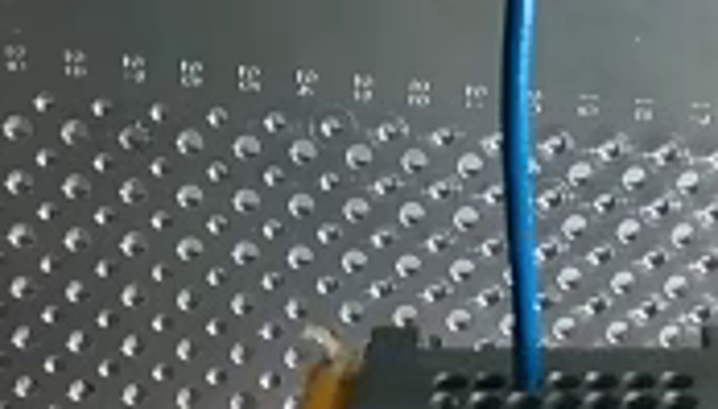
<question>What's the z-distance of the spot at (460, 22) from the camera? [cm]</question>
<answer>roughly 43.1 cm</answer>
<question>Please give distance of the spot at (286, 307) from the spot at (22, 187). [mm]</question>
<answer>roughly 103 mm</answer>
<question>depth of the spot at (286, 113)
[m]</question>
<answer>roughly 0.449 m</answer>
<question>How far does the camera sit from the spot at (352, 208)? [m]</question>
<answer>roughly 0.457 m</answer>
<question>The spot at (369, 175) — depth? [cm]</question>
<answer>roughly 45.2 cm</answer>
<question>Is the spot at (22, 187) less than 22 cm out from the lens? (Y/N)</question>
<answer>N</answer>
